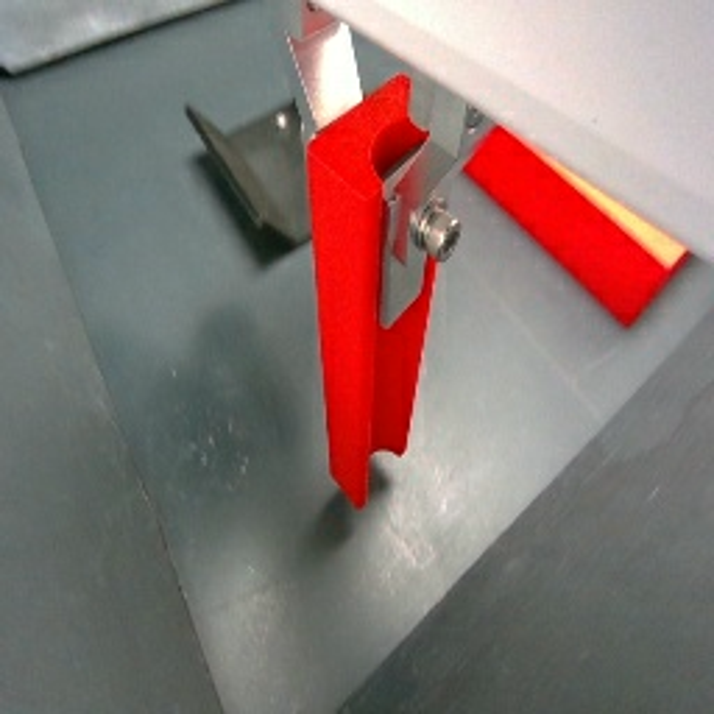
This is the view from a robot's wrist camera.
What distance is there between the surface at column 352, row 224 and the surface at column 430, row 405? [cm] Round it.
17
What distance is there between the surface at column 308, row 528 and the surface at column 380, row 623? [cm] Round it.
5
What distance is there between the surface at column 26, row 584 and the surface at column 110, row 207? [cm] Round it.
24
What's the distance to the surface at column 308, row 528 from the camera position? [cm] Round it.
24
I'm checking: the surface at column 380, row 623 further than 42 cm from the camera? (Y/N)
N
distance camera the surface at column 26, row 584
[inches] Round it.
7
